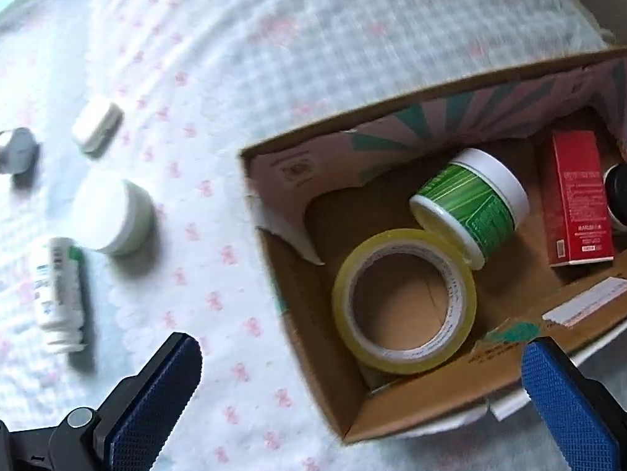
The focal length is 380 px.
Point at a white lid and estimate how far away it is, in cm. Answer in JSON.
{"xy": [498, 179], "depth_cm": 23.1}
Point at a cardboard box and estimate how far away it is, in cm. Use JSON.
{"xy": [425, 402], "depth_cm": 18.7}
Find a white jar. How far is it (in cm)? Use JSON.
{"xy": [113, 216], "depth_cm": 26.1}
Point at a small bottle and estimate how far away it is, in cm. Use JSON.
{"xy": [62, 294], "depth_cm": 25.5}
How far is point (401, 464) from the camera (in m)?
0.254
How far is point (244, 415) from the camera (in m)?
0.267
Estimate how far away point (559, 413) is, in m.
0.082
